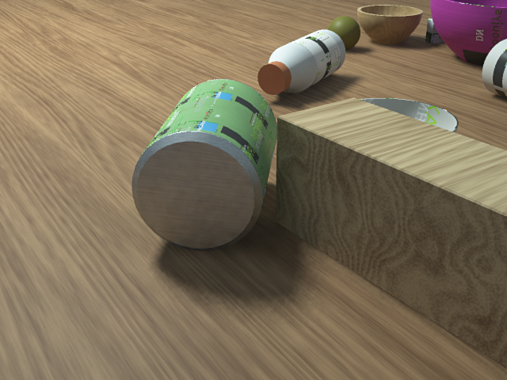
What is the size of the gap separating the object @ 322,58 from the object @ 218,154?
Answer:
0.17 m
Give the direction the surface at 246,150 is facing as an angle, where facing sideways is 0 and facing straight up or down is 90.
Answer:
41 degrees
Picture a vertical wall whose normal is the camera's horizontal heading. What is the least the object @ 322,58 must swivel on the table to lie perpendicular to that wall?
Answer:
29 degrees
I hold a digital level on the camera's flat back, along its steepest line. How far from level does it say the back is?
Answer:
64 degrees
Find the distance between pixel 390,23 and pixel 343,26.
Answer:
0.07 m
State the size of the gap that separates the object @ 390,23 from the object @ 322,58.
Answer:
0.15 m
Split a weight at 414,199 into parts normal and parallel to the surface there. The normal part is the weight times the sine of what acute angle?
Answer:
0 degrees
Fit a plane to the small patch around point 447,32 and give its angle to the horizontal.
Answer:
61 degrees
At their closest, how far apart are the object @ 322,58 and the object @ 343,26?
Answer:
0.10 m
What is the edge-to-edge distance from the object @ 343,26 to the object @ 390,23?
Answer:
0.02 m
